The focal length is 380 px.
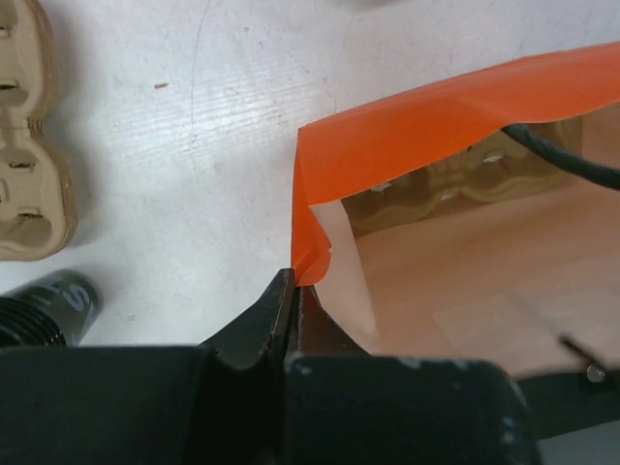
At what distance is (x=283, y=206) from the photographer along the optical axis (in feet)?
1.224

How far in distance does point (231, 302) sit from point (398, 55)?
0.290 meters

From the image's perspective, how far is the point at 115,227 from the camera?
1.208ft

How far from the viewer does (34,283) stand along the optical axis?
32.9 centimetres

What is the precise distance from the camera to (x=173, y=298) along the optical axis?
15.42 inches

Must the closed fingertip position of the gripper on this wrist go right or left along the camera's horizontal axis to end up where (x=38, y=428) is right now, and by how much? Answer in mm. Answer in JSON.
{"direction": "left", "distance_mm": 16}

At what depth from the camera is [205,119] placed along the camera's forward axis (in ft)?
1.143

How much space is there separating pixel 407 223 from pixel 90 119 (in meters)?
0.305

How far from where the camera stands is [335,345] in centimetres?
7.9

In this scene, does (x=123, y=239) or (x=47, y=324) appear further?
(x=123, y=239)

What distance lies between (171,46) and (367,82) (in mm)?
177

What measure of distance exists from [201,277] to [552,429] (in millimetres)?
467

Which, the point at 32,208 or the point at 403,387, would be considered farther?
the point at 32,208

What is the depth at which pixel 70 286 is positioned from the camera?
0.344 meters

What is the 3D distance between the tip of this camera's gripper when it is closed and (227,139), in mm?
242

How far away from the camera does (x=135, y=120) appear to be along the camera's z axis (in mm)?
344

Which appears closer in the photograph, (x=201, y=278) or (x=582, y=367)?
(x=201, y=278)

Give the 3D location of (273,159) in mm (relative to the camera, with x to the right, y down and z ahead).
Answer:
(-32, -73, 361)

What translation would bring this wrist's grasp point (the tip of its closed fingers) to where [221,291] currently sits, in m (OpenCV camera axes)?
(-0.084, 0.039, 0.244)

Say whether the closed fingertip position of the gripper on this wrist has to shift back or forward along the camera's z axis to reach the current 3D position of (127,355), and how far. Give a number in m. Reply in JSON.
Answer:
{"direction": "back", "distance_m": 0.116}

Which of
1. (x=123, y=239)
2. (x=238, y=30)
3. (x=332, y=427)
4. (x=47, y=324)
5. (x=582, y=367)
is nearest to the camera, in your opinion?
(x=332, y=427)

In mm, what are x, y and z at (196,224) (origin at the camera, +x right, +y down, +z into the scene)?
(-109, -12, 373)

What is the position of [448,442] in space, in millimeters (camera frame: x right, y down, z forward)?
(11, 16, 29)

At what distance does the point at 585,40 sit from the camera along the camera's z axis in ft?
1.154

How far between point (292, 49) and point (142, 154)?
16.7 cm

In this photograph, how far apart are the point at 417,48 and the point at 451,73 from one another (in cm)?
4.0

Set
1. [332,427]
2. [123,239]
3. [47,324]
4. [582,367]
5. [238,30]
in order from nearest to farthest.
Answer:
[332,427] → [47,324] → [238,30] → [123,239] → [582,367]
